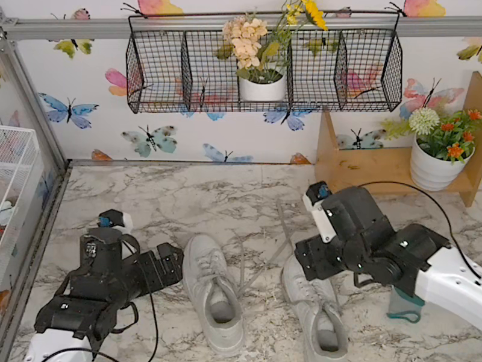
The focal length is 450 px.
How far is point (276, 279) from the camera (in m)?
1.010
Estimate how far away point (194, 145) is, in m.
1.230
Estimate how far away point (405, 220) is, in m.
1.119
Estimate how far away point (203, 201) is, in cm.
115.5
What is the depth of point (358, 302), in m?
0.977
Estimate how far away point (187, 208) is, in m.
1.138
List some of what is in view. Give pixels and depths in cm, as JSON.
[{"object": "white pot orange flowers", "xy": [442, 143], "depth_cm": 99.9}]
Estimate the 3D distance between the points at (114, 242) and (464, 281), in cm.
44.3
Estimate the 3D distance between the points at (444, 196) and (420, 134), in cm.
22.7
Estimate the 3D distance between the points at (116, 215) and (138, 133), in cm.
51.3
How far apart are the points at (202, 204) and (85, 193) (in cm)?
30.7
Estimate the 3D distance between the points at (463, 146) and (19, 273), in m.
1.049
